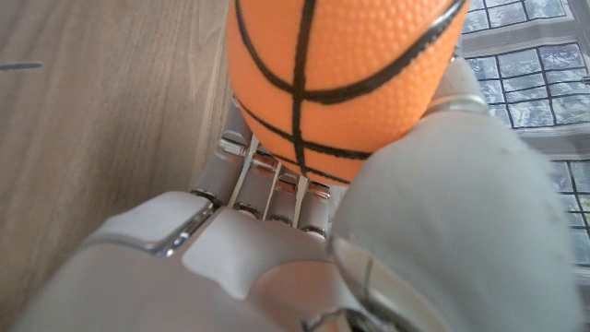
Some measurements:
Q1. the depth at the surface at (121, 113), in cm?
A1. 13.9 cm

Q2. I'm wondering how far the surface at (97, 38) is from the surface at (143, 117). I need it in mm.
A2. 48 mm

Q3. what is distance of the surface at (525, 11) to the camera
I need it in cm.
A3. 45.5 cm

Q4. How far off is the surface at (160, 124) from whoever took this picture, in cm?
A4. 16.6 cm

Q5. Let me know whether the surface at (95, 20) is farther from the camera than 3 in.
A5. yep

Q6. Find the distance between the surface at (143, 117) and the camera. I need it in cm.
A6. 15.3 cm

